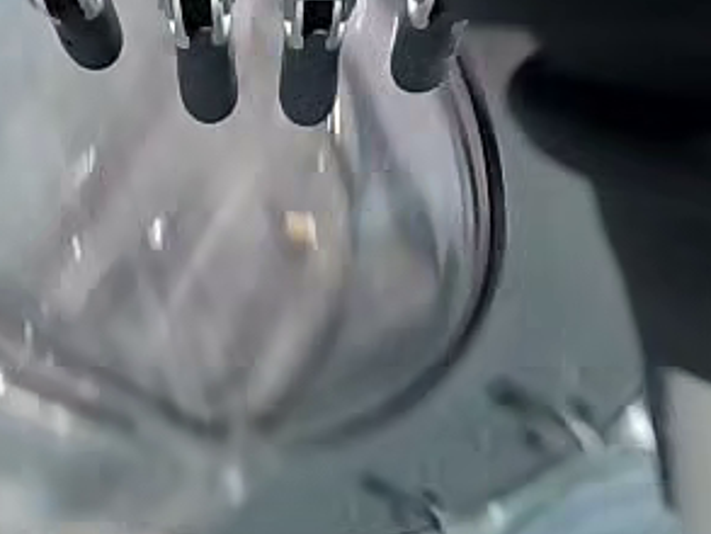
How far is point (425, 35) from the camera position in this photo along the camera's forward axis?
160 millimetres

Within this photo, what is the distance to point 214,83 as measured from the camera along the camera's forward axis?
171mm

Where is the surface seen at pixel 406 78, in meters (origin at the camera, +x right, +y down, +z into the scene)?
(0.012, -0.045, 0.181)

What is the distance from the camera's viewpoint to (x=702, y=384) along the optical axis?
0.07 meters

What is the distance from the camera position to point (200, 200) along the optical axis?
302 mm

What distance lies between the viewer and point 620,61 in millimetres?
60

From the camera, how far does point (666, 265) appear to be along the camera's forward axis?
0.224ft

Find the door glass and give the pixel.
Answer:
(88, 273)

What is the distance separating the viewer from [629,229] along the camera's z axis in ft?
0.23

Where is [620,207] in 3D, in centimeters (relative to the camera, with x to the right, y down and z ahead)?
(2.3, -0.5, 6.8)

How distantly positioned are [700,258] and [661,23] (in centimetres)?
2.0

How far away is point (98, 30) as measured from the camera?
0.14 m
